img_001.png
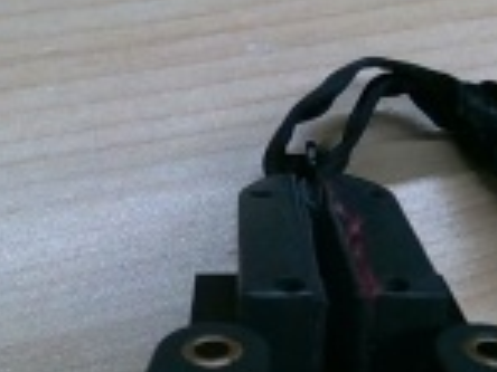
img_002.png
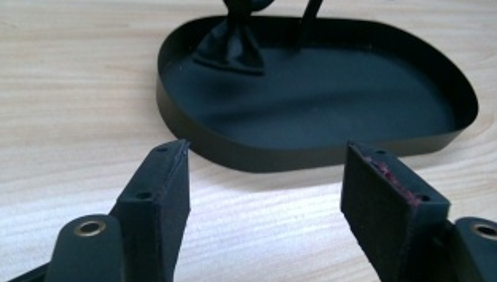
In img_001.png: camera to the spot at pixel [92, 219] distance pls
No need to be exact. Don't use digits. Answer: twelve centimetres
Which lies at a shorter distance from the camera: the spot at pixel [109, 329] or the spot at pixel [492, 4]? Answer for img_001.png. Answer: the spot at pixel [109, 329]
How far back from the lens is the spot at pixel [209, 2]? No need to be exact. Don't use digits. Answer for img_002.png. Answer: thirty-eight centimetres
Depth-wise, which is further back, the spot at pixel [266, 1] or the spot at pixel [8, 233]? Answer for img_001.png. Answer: the spot at pixel [266, 1]
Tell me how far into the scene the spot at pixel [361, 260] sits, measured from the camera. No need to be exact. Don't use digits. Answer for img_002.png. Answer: twenty-two centimetres
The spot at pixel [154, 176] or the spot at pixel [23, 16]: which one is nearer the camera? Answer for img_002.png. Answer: the spot at pixel [154, 176]
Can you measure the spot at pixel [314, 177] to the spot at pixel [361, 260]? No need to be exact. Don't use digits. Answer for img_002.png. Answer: seven centimetres
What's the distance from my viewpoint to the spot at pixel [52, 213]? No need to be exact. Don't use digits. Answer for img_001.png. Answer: twelve centimetres
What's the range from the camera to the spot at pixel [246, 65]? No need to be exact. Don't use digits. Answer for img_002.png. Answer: twenty-seven centimetres
